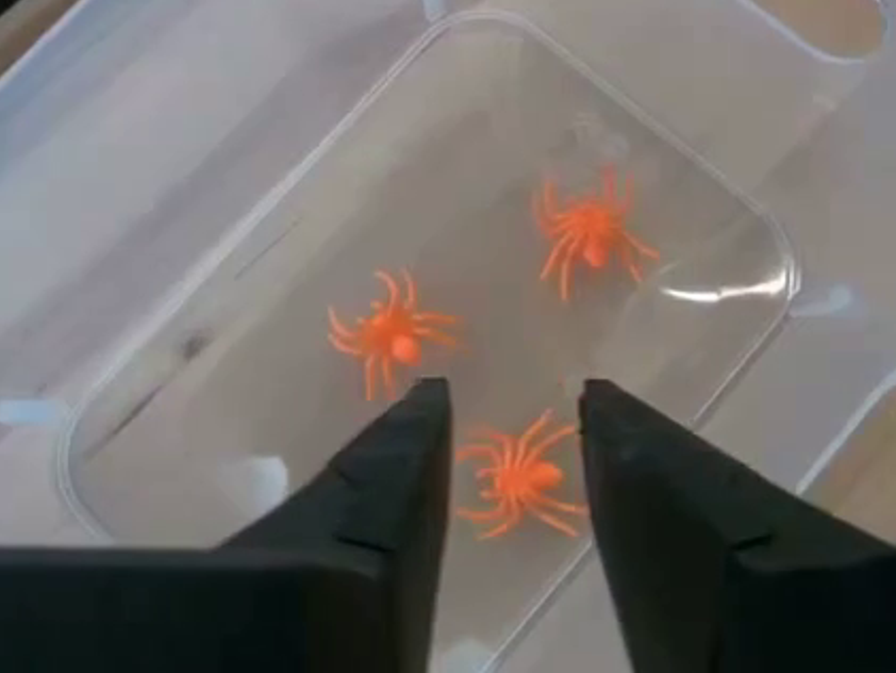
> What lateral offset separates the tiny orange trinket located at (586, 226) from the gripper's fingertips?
About 2.3 cm right, I think.
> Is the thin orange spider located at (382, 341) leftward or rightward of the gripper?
From what I can see, left.
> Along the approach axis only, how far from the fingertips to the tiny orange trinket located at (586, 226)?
Approx. 8.1 cm.
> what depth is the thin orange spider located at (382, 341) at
17.9 cm from the camera.
